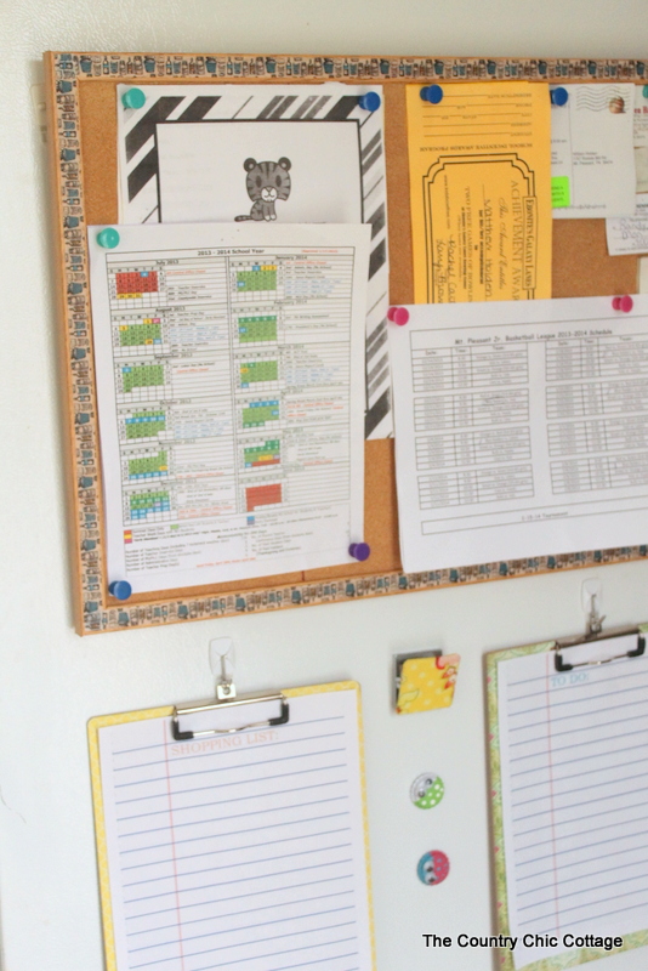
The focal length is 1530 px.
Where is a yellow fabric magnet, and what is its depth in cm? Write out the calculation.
Pixel: (425, 682)
Edge pixels: (396, 703), (460, 658)
Apparent size = sqrt((460 - 396)^2 + (703 - 658)^2) = 78 px
Real size: about 6.6 cm
Depth = focal length * real size / apparent size = 1530 * 6.6 / 78 = 129.5 cm
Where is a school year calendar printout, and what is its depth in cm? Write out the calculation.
Pixel: (228, 398)
Edge pixels: (221, 580), (239, 227)
Apparent size = sqrt((239 - 221)^2 + (580 - 227)^2) = 353 px
Real size: about 27.9 cm
Depth = focal length * real size / apparent size = 1530 * 27.9 / 353 = 120.9 cm
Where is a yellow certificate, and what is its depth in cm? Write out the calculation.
Pixel: (479, 193)
Edge pixels: (479, 297), (482, 84)
Apparent size = sqrt((482 - 479)^2 + (297 - 84)^2) = 213 px
Real size: about 17.6 cm
Depth = focal length * real size / apparent size = 1530 * 17.6 / 213 = 126.4 cm
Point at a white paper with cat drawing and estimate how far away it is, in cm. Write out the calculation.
Pixel: (246, 168)
Edge pixels: (120, 85), (387, 265)
Apparent size = sqrt((387 - 120)^2 + (265 - 85)^2) = 322 px
Real size: about 25.0 cm
Depth = focal length * real size / apparent size = 1530 * 25.0 / 322 = 118.8 cm
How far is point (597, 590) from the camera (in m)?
1.354
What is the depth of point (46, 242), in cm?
115.8
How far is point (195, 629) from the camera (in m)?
1.226
